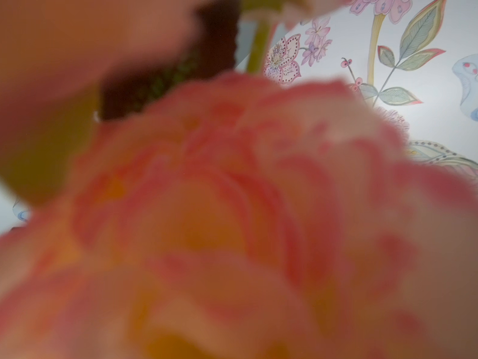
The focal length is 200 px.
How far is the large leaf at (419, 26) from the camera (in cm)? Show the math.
Physical size ≈ 4.7 cm
Edges: (412, 20), (433, 38)
Size in the image = √((433 - 412)² + (38 - 20)²) = 28 px
Distance = focal length × physical size / size in the image = 200 × 4.7 / 28 = 33.6 cm
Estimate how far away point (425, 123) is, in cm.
34.8
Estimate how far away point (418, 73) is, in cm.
35.1
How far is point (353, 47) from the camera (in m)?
0.428
